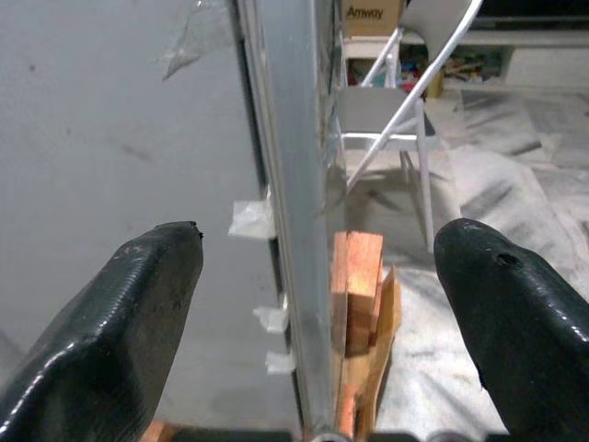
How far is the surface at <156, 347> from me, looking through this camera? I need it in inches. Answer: about 2.9 in
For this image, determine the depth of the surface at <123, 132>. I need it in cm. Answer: about 22.7 cm
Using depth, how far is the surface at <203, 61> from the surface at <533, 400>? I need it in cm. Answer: about 19.1 cm
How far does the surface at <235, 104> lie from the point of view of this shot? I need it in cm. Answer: about 20.7 cm
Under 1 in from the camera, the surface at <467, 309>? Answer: no
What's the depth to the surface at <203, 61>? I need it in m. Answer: about 0.191 m
